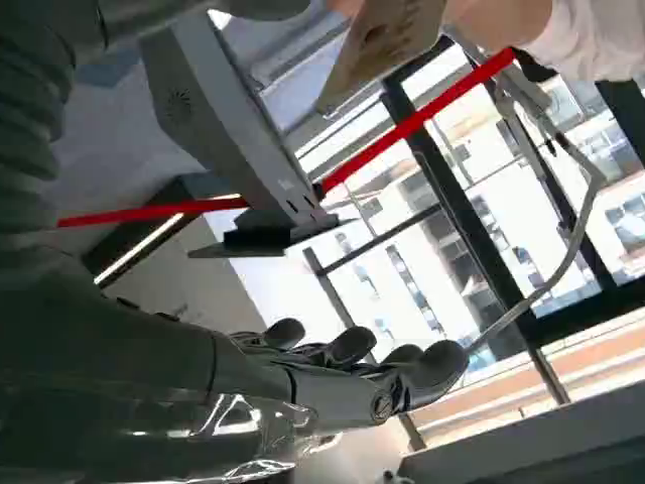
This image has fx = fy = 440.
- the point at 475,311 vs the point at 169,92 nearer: the point at 169,92
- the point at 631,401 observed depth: 8 feet
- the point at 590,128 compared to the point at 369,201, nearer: the point at 590,128
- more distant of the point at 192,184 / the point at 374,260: the point at 374,260
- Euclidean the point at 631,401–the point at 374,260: 7 feet
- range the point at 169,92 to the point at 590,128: 9 feet
